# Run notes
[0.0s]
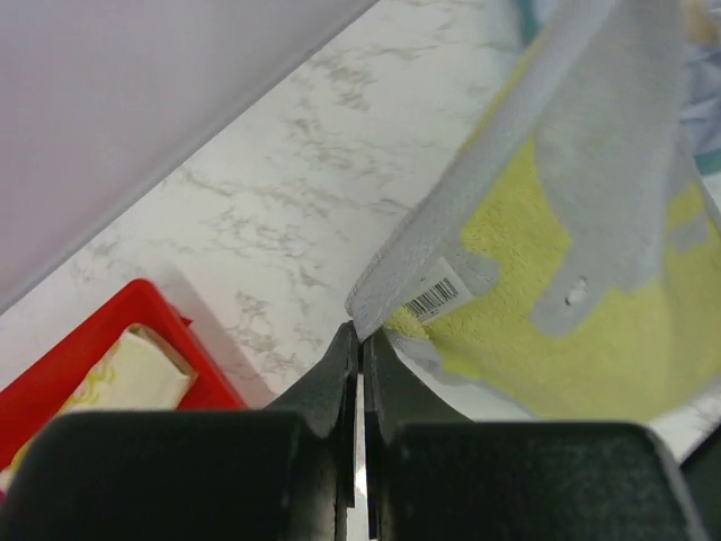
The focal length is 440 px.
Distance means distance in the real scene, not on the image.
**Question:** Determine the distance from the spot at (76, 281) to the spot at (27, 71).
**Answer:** 28.7 centimetres

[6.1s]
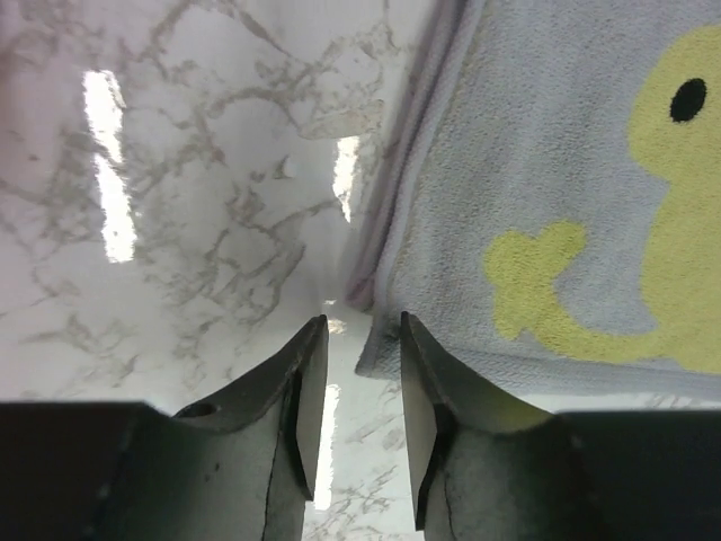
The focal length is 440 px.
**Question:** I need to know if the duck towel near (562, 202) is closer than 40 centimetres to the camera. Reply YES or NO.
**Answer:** YES

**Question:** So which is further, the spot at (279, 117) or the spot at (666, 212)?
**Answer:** the spot at (666, 212)

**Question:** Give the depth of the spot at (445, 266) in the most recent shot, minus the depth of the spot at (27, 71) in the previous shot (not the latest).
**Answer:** -30.3 centimetres

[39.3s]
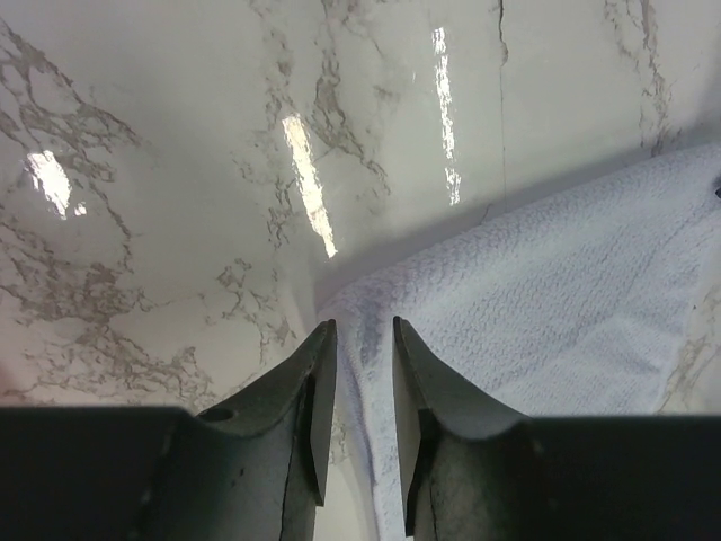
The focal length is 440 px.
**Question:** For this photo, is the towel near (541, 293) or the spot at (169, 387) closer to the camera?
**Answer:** the spot at (169, 387)

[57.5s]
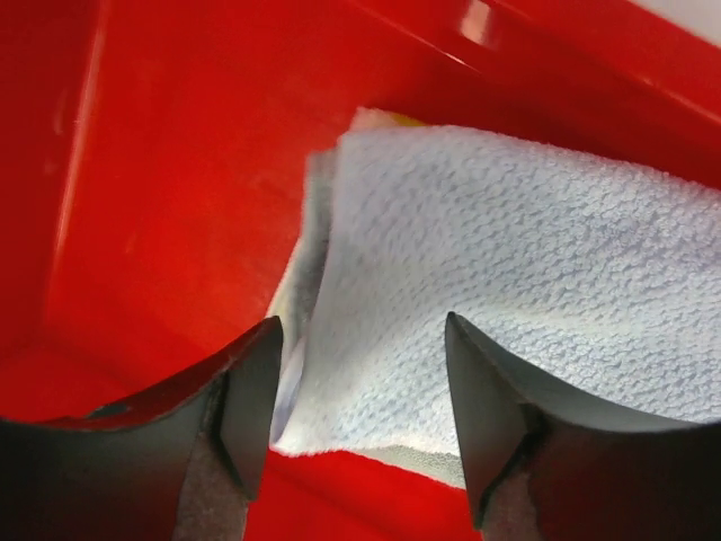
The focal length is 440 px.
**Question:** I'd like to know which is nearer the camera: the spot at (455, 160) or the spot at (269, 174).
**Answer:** the spot at (455, 160)

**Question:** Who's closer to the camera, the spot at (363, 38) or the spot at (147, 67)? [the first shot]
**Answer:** the spot at (147, 67)

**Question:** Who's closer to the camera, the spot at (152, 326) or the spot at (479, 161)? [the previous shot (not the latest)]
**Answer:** the spot at (152, 326)

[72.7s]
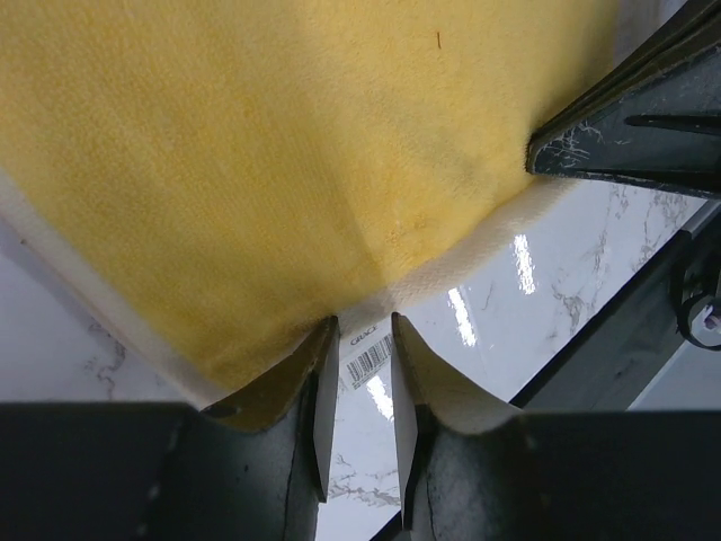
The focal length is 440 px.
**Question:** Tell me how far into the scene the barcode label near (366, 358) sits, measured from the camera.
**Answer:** 17.1 centimetres

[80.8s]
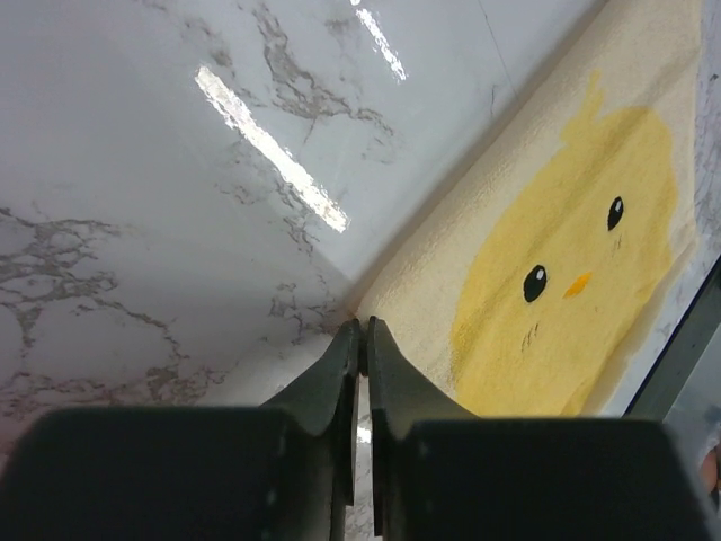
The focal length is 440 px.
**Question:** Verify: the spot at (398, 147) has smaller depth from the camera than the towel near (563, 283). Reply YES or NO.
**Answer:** YES

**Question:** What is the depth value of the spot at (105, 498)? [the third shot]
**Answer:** 3.0 centimetres

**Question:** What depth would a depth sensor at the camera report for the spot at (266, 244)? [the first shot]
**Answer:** 59.7 centimetres

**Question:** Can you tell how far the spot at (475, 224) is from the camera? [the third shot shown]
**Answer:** 19.5 centimetres

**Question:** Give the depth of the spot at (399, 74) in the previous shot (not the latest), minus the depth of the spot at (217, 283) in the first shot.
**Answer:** -45.8 centimetres

